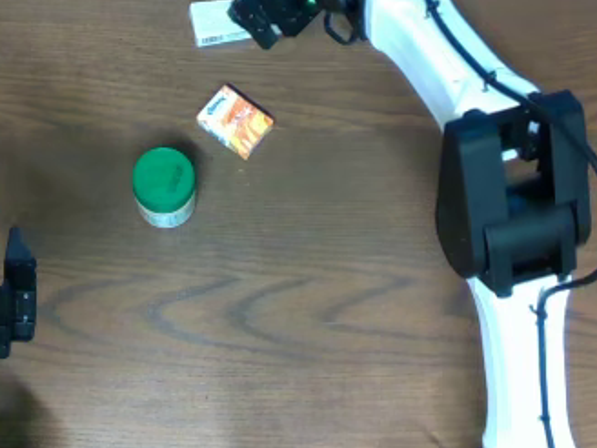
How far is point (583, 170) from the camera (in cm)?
57.2
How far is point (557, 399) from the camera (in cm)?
64.8
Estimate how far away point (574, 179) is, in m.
0.573
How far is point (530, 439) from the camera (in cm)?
65.8
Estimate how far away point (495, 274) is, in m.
0.588
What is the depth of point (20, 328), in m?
0.586
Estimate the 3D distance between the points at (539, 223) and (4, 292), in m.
0.369
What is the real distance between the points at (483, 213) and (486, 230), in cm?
1.7
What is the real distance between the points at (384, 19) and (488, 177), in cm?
18.2
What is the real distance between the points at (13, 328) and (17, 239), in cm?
6.3
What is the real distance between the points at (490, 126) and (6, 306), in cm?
34.4
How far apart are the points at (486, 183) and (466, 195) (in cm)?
1.6
